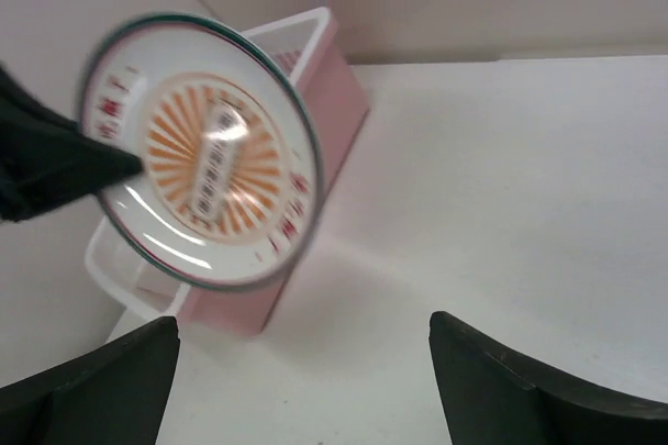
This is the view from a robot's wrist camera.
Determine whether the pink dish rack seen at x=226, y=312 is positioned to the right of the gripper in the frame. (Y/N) N
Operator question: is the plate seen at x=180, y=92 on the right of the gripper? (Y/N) N
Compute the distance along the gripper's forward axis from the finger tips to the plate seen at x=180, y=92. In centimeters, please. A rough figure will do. about 19 cm
